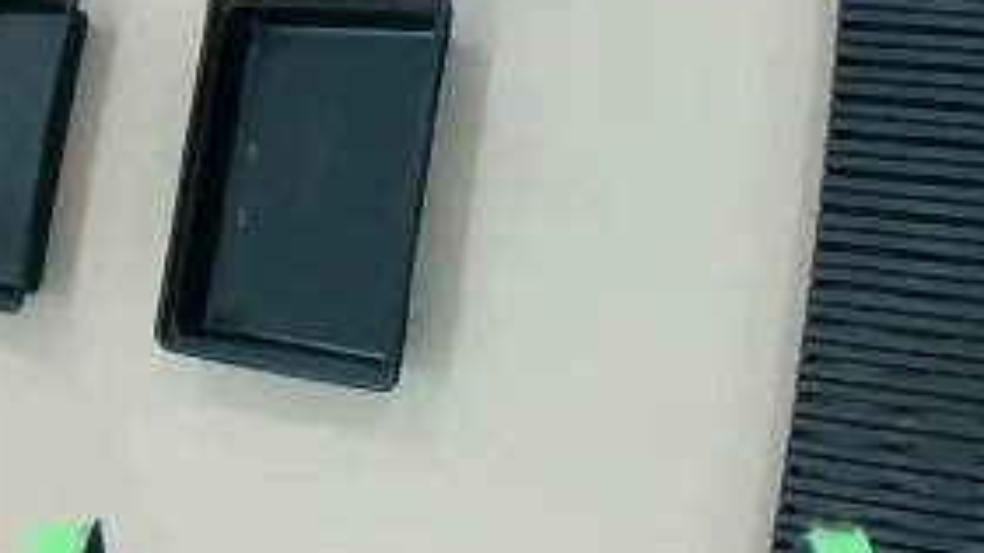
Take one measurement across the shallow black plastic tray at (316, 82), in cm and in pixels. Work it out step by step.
True span ≈ 12.5 cm
Opposite edges: (185, 160), (420, 194)
Span in pixels = √((420 - 185)² + (194 - 160)²) = 237 px
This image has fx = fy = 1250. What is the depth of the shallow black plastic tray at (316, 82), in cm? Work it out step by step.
Depth = focal length × true span / span in pixels = 1250 × 12.5 / 237 = 65.9 cm
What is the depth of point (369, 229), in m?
0.619
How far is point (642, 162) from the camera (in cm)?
56.6
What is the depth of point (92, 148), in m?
0.700
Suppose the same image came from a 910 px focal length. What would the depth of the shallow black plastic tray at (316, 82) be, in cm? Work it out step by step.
Depth = focal length × true span / span in pixels = 910 × 12.5 / 237 = 48.0 cm
